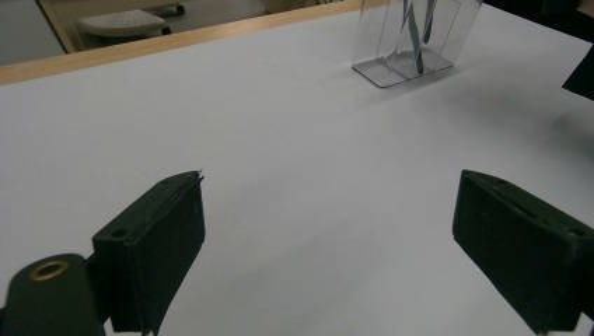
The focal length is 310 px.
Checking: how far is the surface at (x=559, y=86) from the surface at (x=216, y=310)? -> 44.3 centimetres.
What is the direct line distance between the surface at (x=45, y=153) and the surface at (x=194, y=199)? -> 24.9 centimetres.
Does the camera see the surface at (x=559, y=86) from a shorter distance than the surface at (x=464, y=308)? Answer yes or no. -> No.
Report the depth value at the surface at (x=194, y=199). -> 8.7 centimetres.
